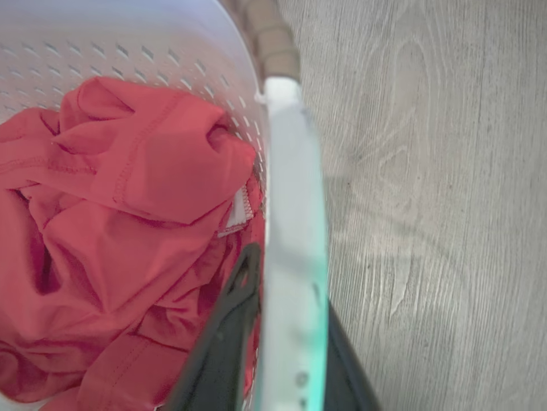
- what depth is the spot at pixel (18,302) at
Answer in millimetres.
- 136 mm
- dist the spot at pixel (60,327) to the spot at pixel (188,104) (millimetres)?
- 131 mm
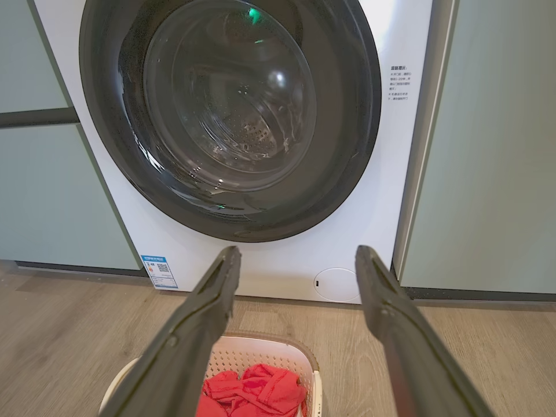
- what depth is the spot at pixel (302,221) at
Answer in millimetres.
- 529 mm
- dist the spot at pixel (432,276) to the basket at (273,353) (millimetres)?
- 383 mm
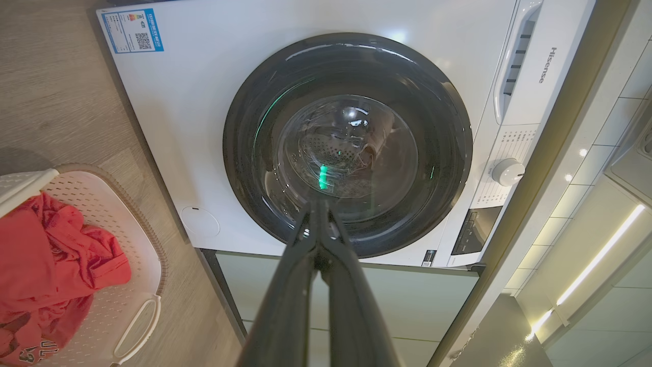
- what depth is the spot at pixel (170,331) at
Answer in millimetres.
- 696 mm
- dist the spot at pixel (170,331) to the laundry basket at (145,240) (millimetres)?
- 439 mm
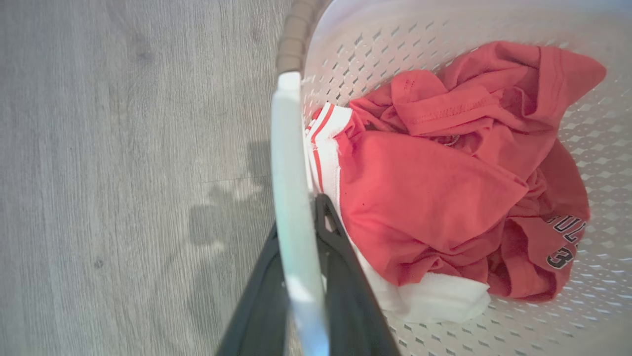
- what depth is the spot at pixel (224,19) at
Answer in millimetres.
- 301 mm
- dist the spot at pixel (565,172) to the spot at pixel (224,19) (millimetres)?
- 400 mm
